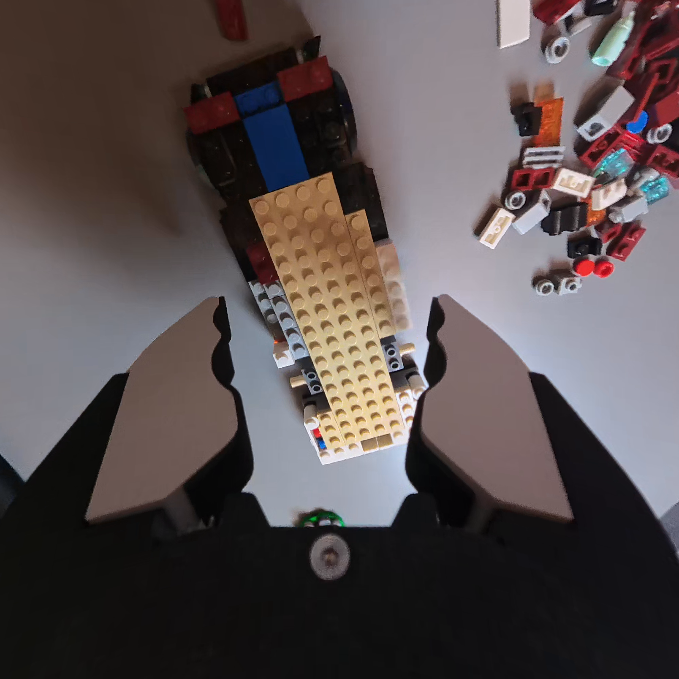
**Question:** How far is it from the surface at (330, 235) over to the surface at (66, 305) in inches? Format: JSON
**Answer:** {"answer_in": 5.0}

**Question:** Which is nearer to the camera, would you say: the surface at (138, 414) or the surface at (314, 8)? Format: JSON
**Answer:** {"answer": "surface at (138, 414)"}

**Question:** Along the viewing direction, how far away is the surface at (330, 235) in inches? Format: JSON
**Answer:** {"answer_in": 5.1}

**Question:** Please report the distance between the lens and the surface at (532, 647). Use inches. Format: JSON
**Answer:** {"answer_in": 1.8}

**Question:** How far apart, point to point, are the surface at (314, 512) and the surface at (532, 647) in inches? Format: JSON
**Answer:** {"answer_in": 8.4}

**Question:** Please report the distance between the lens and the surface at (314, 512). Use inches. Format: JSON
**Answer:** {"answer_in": 9.4}

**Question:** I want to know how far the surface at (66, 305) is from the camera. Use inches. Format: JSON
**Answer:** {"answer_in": 6.0}

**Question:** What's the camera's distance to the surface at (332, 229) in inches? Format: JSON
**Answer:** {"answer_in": 5.0}

